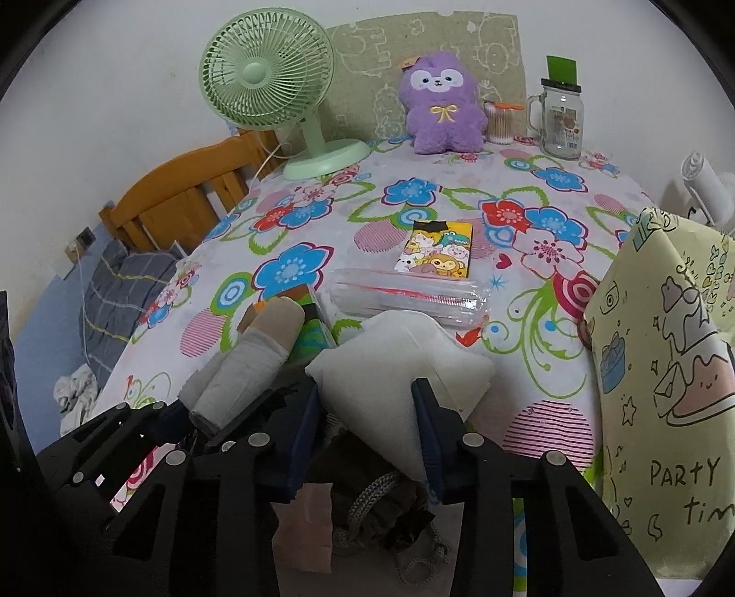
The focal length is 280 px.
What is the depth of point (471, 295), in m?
0.170
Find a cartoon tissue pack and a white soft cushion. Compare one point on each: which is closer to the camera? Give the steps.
Cartoon tissue pack: at (435, 253), depth ≈ 19.6 cm
White soft cushion: at (404, 363), depth ≈ 11.9 cm
Depths: 11.9 < 19.6
Closer to the camera: white soft cushion
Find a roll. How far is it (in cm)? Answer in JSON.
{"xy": [257, 354], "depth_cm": 13.8}
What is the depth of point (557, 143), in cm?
32.1
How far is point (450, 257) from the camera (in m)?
0.191
